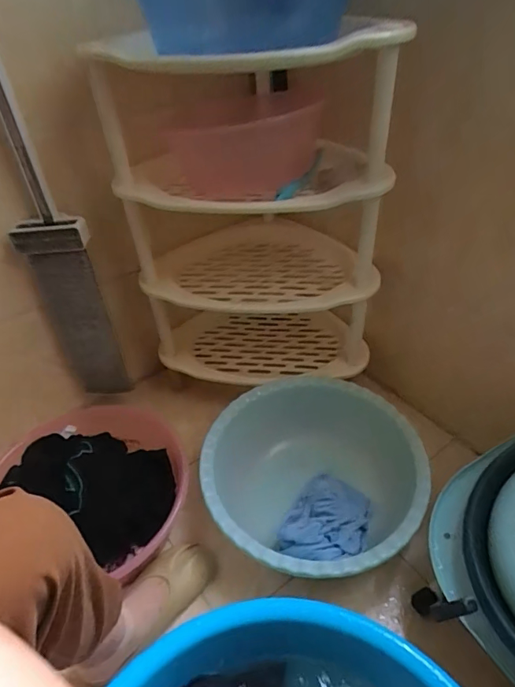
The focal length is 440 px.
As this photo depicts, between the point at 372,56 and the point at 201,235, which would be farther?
the point at 201,235

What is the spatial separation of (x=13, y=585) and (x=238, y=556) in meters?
0.504

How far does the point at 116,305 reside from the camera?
103.9 centimetres

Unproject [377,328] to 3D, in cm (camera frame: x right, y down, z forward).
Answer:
(26.1, -3.3, 96.2)

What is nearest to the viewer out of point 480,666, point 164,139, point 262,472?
point 480,666

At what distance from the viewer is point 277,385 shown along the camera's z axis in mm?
898

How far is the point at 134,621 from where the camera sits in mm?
610

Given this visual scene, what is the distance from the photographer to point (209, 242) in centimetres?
101.9

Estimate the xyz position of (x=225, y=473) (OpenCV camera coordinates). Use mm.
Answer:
(-58, 237, 805)

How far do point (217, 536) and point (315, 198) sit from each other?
58.8 centimetres

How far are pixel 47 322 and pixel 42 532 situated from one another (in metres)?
0.608

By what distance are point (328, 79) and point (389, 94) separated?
9.8cm

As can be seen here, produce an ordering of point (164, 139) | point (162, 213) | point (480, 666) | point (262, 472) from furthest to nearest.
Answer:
point (162, 213) > point (262, 472) > point (164, 139) > point (480, 666)

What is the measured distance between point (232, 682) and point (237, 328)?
0.706 meters

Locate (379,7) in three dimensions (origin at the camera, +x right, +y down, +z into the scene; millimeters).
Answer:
(193, -530, 700)

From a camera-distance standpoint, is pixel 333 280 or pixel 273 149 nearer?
pixel 273 149

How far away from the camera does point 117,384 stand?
3.207 feet

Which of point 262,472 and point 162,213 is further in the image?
point 162,213

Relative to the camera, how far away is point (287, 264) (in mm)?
955

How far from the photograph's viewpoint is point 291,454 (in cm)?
87.2

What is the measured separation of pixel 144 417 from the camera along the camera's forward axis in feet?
2.911

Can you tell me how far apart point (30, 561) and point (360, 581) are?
583 millimetres

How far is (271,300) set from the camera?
0.859 m
